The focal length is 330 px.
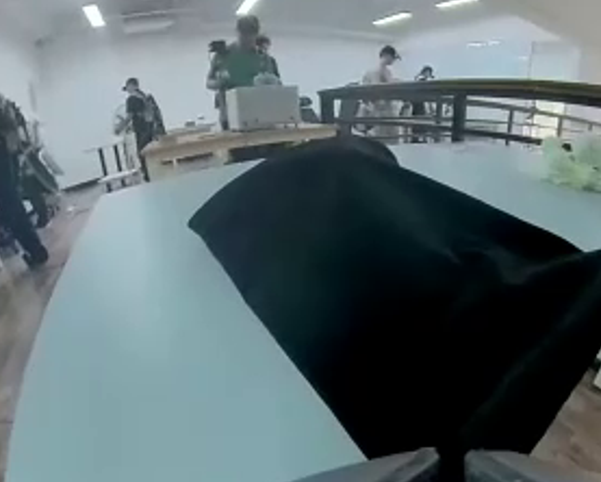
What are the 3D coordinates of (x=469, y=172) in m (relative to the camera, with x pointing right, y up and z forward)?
(0.302, 0.139, 0.556)

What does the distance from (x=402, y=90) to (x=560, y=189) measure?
158.4 centimetres

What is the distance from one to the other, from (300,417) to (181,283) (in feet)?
0.551

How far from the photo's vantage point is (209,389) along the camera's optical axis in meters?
0.157

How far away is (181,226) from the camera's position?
40.8cm

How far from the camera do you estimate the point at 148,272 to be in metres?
0.299

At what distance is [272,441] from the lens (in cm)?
12.3

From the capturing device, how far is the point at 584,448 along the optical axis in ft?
1.858

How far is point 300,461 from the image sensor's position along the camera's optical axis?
0.385 feet

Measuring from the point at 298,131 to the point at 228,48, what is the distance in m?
1.022

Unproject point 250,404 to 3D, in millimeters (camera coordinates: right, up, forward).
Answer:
(-26, -71, 144)

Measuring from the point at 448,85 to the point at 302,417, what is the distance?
1.649 meters

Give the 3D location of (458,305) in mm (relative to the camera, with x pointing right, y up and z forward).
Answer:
(82, -34, 158)

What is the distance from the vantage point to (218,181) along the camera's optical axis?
64.5 centimetres

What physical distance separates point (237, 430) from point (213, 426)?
0.012 meters

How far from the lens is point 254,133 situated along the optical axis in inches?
82.31

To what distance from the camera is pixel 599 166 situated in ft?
1.309
